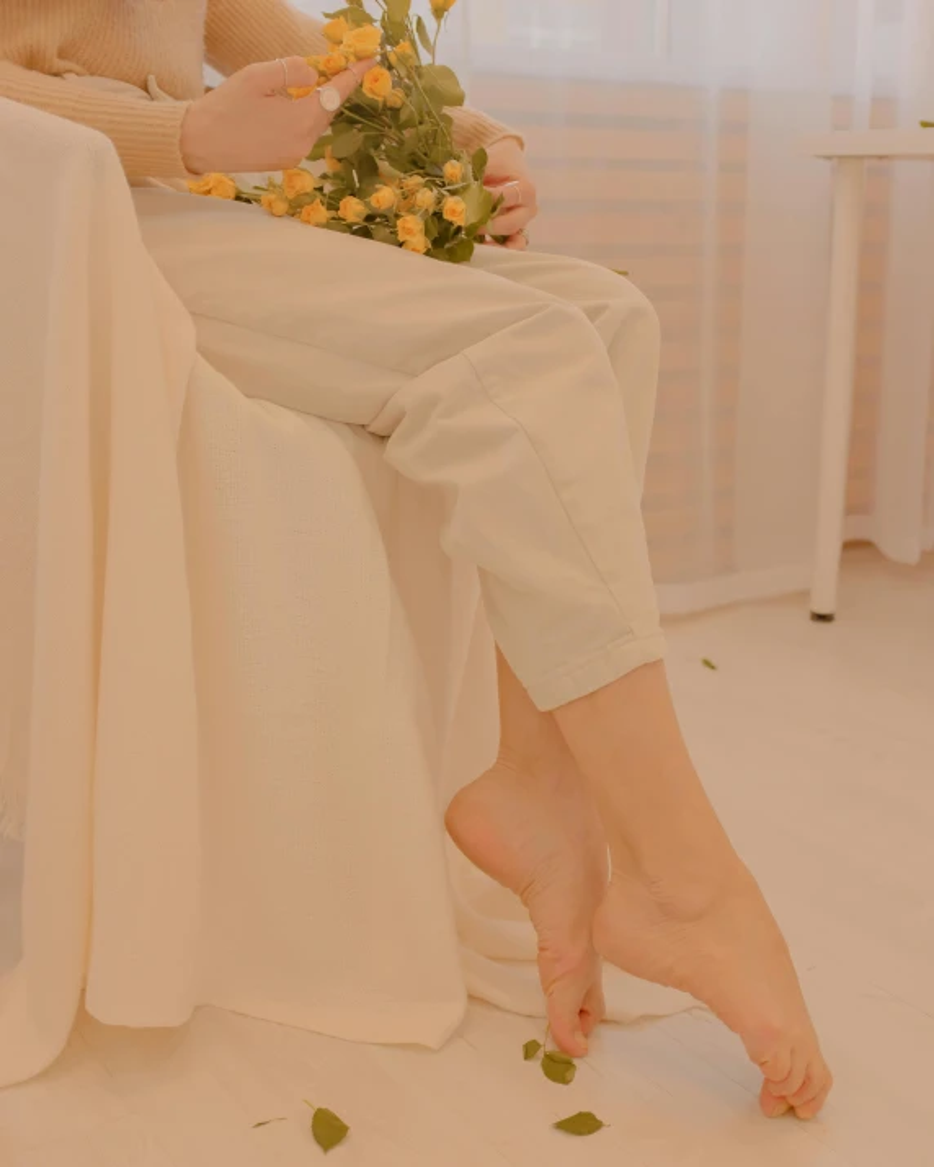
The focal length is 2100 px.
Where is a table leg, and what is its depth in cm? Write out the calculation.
Position in the image: (838, 384)
Endpoints: (825, 619), (851, 159)
Apparent size = sqrt((851 - 825)^2 + (619 - 159)^2) = 461 px
Real size ≈ 68.0 cm
Depth = focal length * real size / apparent size = 2100 * 68.0 / 461 = 309.8 cm
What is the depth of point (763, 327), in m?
3.312
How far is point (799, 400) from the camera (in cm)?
336.7
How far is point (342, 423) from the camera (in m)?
1.918
